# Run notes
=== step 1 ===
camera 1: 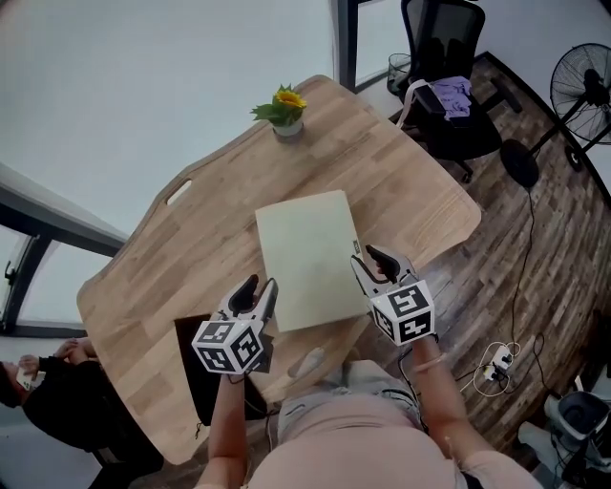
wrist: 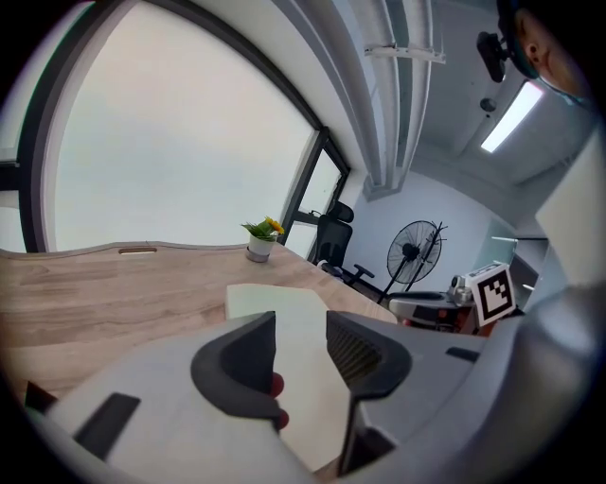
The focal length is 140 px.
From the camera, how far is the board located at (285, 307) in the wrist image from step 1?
29.6 centimetres
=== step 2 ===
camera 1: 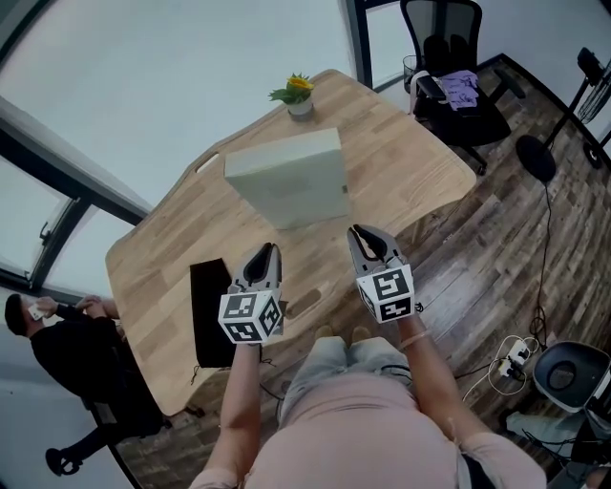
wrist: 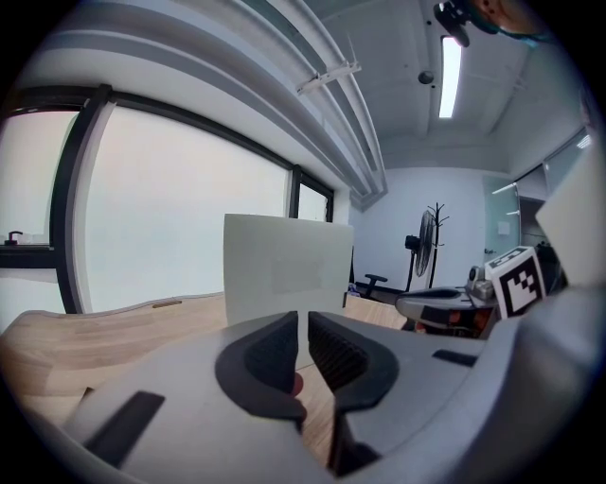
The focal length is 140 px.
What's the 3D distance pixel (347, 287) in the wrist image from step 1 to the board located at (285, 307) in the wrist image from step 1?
44.9 centimetres
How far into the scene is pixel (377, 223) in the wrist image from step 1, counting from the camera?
269.7 centimetres
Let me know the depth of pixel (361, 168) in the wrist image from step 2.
181.2 centimetres
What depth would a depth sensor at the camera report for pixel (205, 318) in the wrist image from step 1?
23.8 centimetres
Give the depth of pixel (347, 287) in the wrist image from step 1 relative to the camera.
65.7 centimetres
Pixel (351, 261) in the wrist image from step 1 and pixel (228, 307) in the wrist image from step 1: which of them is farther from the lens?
pixel (351, 261) in the wrist image from step 1
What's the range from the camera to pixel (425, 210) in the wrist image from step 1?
223.4 centimetres
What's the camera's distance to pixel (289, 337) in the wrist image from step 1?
22.0 centimetres
